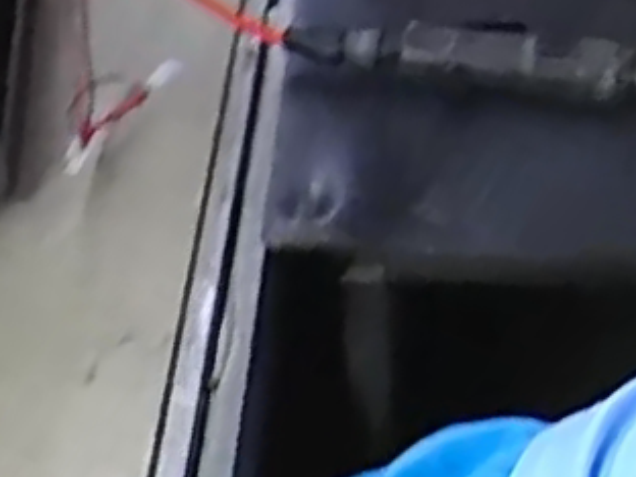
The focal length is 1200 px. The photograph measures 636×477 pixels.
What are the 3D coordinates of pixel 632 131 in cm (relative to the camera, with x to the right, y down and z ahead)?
(18.7, -6.3, 70.4)

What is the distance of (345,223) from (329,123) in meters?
0.092

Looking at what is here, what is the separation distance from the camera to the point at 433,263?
70.9 cm

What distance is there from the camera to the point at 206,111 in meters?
0.795

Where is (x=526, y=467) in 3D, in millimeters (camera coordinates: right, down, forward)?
(63, 69, 364)

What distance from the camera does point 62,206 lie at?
757 mm

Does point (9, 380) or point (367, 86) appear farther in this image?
point (367, 86)

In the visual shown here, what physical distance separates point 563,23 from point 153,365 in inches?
15.25

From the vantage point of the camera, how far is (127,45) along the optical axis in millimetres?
769

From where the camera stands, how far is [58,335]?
0.675 m

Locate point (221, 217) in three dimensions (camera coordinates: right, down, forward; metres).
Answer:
(-0.058, -0.013, 0.723)

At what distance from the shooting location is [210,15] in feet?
2.492

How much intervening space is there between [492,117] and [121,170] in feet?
0.793

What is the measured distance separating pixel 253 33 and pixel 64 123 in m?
0.134

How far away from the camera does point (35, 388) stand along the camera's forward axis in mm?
655

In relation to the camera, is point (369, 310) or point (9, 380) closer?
point (9, 380)

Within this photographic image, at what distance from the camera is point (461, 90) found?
0.738m

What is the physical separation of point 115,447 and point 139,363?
0.170 feet

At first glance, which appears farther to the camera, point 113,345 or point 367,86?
point 367,86

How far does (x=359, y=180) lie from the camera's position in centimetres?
72.1

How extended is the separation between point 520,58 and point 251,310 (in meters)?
0.225
